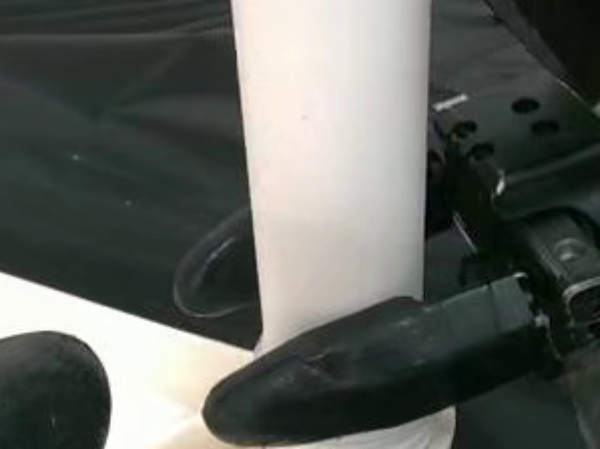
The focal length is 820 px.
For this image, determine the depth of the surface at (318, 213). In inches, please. 6.8 in.
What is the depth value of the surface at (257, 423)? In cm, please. That's 16.5 cm.
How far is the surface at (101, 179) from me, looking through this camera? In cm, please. 38.8 cm from the camera.
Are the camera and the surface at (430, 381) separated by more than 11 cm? Yes.
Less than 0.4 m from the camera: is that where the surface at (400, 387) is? Yes.
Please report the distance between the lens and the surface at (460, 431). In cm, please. Roughly 25.9 cm.
